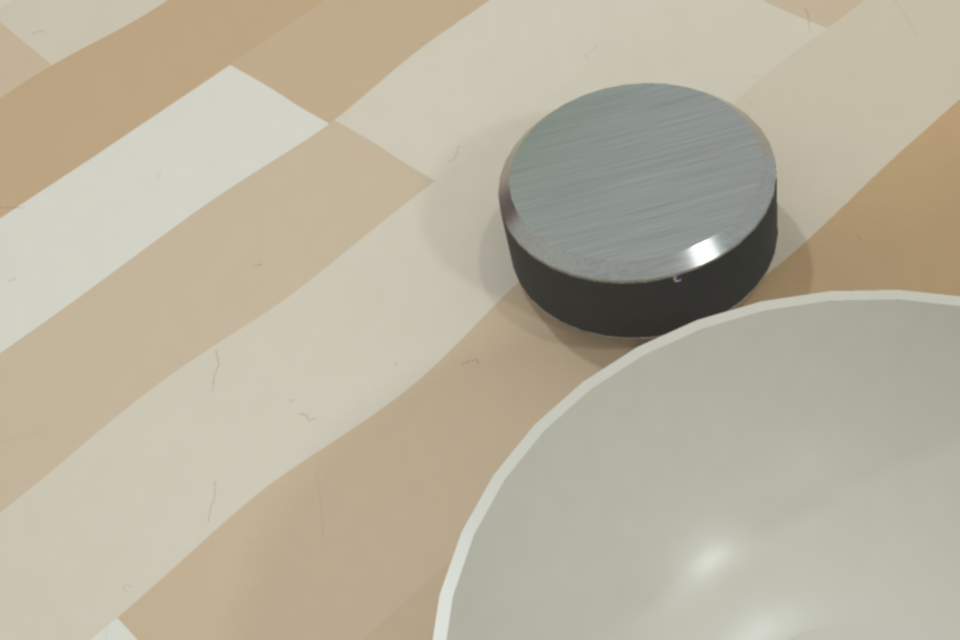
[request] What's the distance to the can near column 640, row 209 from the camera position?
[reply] 424 millimeters.
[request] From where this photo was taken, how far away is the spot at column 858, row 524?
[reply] 369 millimeters.
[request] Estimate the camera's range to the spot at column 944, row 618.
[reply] 357 millimeters.
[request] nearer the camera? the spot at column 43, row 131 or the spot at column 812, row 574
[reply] The spot at column 812, row 574.
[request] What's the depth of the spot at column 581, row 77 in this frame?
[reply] 520 millimeters.
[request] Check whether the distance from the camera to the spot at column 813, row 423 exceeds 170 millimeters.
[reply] Yes.
